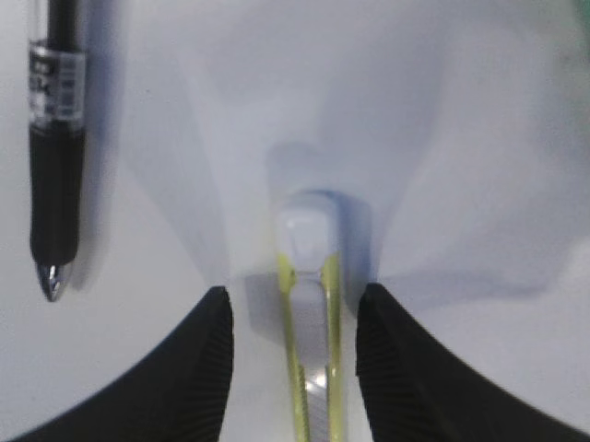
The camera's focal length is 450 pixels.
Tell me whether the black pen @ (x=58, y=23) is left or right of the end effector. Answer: Left.
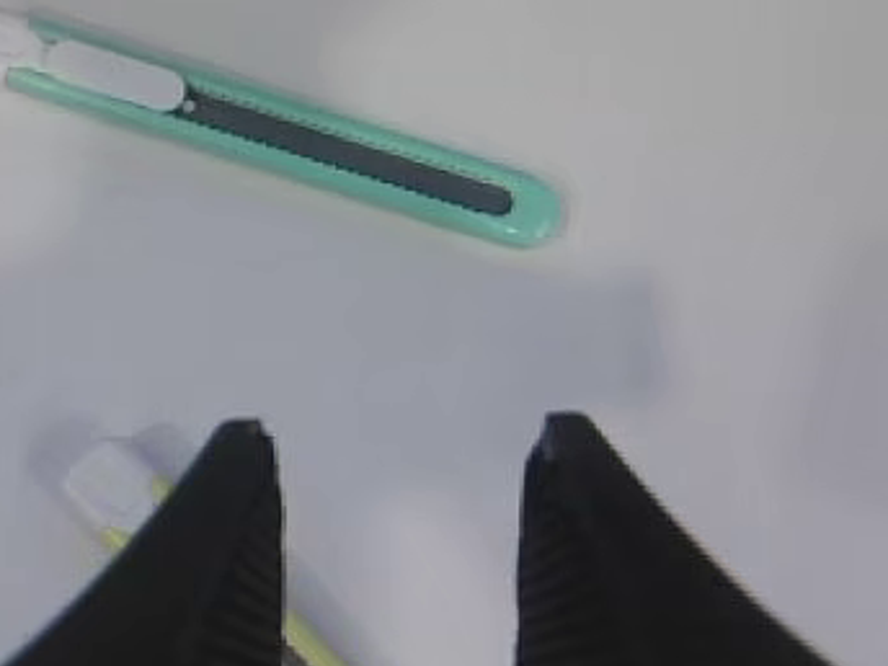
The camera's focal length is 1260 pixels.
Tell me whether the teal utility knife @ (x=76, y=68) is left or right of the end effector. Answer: Left.
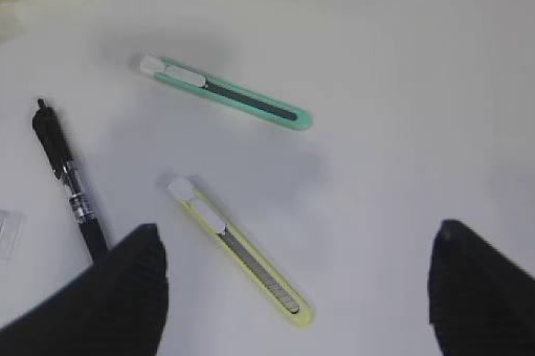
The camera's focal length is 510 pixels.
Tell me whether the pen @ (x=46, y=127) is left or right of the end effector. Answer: Left.
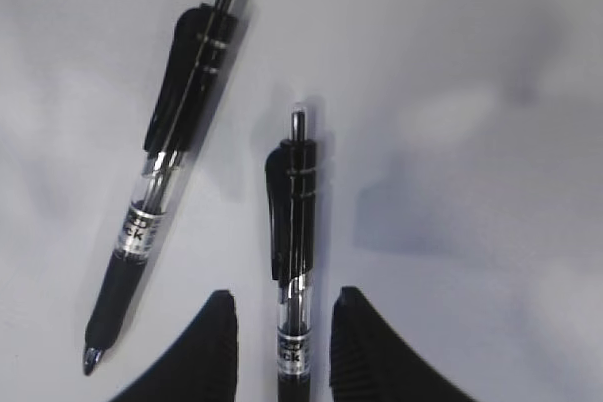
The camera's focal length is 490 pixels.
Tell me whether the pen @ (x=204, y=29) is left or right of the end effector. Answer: Left.
